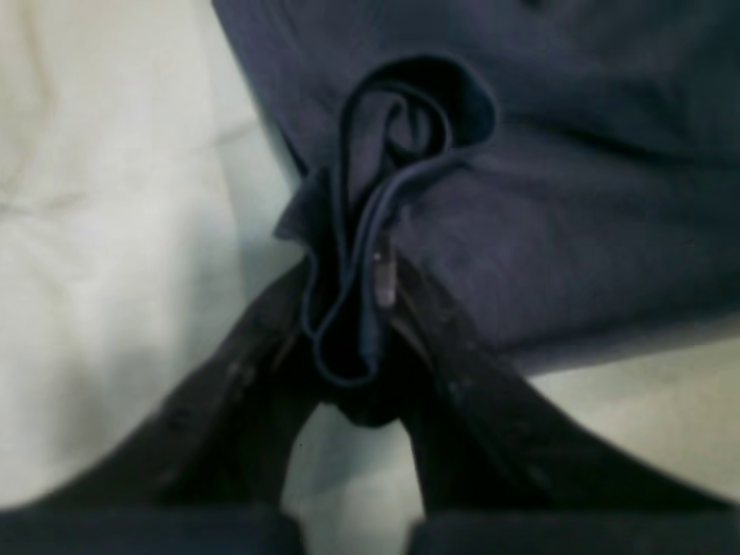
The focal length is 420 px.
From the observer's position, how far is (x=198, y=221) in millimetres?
177

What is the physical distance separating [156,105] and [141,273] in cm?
7.1

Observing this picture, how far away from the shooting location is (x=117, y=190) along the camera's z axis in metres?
0.175

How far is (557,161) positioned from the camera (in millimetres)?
169

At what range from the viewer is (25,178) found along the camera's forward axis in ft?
0.568

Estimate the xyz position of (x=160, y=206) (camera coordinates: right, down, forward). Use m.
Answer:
(-0.089, -0.030, 0.176)

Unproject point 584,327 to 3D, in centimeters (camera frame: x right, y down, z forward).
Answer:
(8.7, 2.0, 17.2)

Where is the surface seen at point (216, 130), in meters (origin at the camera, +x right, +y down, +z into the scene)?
(-0.065, -0.062, 0.174)

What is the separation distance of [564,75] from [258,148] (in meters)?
0.124

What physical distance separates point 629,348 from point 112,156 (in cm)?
23.2

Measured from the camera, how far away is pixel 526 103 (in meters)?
0.163

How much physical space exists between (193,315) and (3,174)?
0.101 meters

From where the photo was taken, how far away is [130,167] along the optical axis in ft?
0.572

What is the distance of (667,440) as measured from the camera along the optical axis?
18.5cm

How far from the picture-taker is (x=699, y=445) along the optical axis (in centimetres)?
18.6

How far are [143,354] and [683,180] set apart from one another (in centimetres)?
23.6

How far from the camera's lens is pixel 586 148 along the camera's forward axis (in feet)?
0.557

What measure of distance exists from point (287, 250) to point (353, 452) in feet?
0.303
